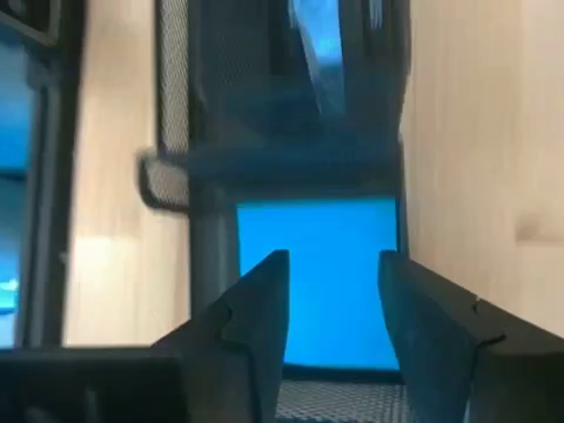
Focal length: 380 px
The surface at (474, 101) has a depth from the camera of 6.8 inches.
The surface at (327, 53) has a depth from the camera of 5.5 inches.
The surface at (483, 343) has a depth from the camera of 2.3 inches.
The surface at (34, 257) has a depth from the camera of 8.8 inches.
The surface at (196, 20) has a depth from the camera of 7.3 inches.
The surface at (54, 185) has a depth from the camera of 8.9 inches.
